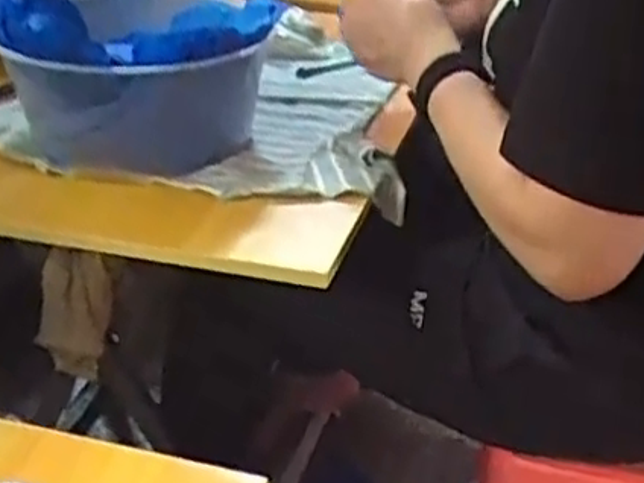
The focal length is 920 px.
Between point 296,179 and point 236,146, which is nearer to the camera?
point 296,179

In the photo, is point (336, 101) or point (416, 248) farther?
point (336, 101)

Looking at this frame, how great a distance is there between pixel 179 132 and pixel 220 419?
0.372 m

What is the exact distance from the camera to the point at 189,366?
0.967 meters

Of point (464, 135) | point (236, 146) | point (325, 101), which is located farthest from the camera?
point (325, 101)

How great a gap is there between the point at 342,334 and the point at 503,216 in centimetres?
25.0

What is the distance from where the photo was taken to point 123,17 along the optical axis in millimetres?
875

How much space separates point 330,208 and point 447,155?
0.100 m

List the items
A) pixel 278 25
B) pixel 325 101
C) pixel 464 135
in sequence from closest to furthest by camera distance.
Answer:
pixel 464 135 → pixel 325 101 → pixel 278 25

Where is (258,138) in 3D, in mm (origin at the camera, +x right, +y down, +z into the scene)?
(-56, -92, 832)

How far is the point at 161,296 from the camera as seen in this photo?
91.8 centimetres

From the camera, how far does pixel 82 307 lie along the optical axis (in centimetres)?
89.3

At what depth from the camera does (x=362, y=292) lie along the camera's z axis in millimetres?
771

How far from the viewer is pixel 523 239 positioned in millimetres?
614

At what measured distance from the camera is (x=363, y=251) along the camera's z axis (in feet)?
2.451

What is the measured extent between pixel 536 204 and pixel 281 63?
461mm

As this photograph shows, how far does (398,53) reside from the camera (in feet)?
2.471

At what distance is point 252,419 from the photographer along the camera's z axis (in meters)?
1.006

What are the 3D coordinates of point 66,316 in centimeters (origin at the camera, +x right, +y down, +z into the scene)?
(-24.5, 7.2, 89.1)

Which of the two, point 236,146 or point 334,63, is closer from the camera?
point 236,146

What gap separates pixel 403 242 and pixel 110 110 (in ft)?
0.841

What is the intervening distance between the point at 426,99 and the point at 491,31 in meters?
0.071

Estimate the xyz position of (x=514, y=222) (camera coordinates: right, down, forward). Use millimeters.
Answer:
(130, -13, 616)
